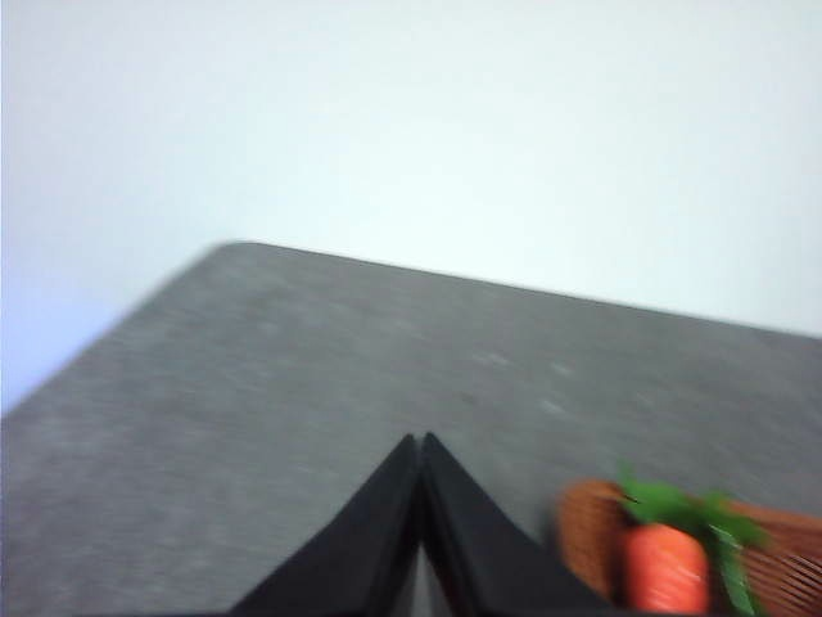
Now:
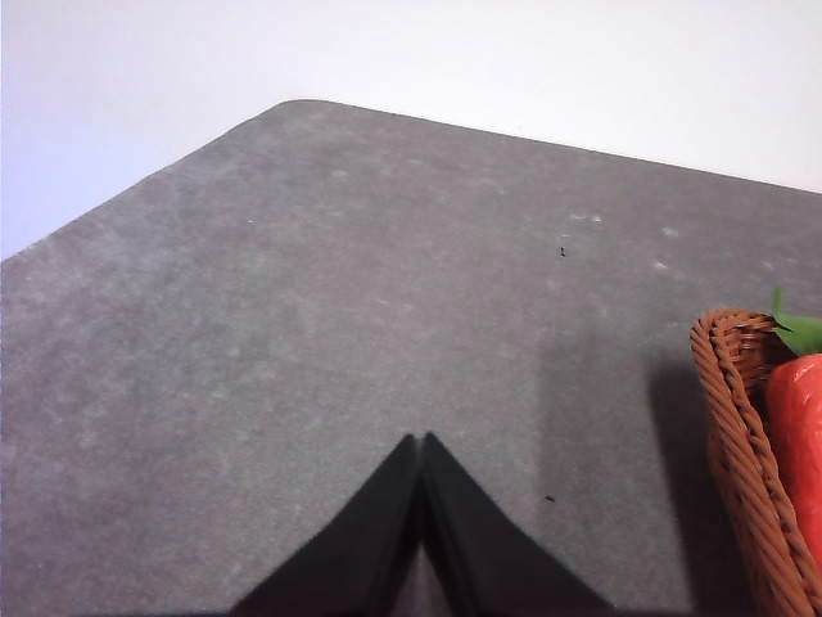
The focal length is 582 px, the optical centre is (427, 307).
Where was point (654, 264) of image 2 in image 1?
[547, 406]
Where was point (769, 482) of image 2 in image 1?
out of view
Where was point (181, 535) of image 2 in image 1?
out of view
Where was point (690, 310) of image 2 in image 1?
[575, 454]
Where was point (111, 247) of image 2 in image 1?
[52, 432]
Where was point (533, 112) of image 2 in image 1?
[443, 252]
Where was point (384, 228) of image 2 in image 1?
[310, 386]
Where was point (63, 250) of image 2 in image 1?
[10, 439]
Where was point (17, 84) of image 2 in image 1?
out of view
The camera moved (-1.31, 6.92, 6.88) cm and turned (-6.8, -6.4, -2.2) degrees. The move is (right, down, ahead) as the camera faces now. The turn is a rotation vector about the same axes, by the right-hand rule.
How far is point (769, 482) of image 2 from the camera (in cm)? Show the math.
Match in image 1: out of view, so can't triangulate
Estimated depth ≈ 20.4 cm
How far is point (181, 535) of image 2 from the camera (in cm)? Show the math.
Match in image 1: out of view, so can't triangulate
Estimated depth ≈ 23.2 cm
